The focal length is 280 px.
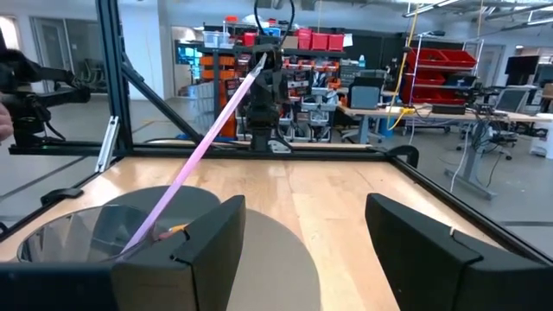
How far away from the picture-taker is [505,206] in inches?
107.03

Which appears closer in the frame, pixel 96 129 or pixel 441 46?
pixel 96 129

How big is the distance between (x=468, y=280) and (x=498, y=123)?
139.29 inches

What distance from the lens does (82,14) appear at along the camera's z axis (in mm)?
4720

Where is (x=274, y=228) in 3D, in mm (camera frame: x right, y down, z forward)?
(-5, 116, 455)

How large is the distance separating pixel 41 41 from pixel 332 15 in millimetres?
5122

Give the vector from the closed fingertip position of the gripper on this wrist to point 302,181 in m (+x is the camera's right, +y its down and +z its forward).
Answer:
(0.048, 0.038, 0.540)

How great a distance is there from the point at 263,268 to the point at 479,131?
3371 millimetres

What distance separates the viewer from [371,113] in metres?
2.444

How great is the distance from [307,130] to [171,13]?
3.915 meters

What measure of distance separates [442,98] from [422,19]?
5.350 feet

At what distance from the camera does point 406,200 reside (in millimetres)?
577

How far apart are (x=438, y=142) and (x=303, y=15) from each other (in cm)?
331.5

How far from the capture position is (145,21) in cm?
494.2

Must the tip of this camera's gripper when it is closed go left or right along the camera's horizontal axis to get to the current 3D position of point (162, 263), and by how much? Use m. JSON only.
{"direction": "left", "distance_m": 0.034}

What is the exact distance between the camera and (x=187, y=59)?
5.016 meters

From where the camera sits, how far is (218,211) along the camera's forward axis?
8.7 cm

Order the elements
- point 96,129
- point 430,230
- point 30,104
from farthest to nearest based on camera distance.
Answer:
point 96,129 > point 30,104 > point 430,230

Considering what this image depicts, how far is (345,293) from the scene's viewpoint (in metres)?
0.329

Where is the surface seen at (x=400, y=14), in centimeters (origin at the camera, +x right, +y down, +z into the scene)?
(227.4, -264.9, 511.8)

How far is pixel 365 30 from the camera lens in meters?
5.093

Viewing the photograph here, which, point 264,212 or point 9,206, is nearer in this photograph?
point 264,212

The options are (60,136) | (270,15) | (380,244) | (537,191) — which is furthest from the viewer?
(270,15)

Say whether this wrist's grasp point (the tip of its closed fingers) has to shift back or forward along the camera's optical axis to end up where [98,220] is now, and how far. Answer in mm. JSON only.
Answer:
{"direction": "forward", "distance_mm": 155}

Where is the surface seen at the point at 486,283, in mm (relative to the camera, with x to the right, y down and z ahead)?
(39, 24, 52)

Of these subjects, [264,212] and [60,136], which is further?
[60,136]

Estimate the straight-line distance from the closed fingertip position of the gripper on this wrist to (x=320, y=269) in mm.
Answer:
293
